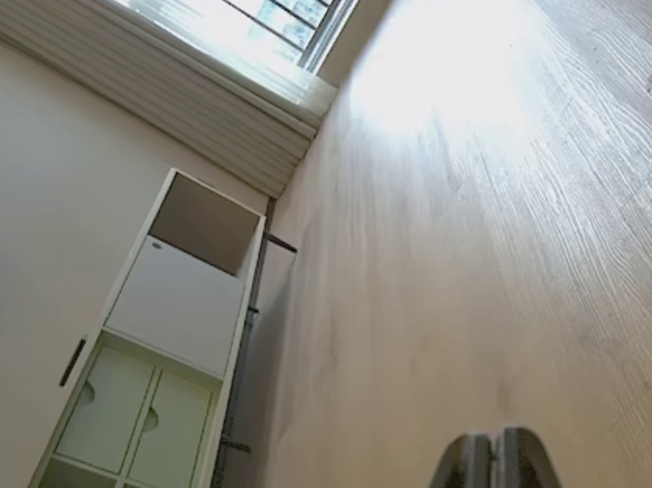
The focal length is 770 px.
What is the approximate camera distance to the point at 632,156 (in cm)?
102.2

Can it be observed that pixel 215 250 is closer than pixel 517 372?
No

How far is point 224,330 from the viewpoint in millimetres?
2232

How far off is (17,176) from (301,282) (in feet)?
3.758

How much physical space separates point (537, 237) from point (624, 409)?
43.6cm

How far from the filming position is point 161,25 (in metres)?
3.601

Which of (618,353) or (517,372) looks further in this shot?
(517,372)

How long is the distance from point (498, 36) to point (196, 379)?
1.131m

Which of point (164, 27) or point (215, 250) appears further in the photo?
point (164, 27)

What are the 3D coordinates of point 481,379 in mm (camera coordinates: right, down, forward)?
(228, 202, 1119)

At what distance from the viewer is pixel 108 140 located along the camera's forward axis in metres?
3.570

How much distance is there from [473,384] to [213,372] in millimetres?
1054

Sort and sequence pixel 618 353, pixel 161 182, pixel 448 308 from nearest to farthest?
pixel 618 353 → pixel 448 308 → pixel 161 182

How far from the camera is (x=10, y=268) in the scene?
263.6 centimetres

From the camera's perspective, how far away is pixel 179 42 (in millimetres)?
3616

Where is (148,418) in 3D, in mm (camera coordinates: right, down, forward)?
(-398, 406, 1858)

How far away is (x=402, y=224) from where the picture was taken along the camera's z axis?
1866mm

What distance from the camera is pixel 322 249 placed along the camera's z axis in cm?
249.2

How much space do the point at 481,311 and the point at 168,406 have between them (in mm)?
964

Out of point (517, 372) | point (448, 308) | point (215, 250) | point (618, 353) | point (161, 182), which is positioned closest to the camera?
point (618, 353)

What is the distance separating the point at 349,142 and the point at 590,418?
7.136 ft

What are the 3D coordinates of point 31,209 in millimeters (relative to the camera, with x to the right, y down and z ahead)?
(-983, -106, 2933)

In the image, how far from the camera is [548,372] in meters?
0.962
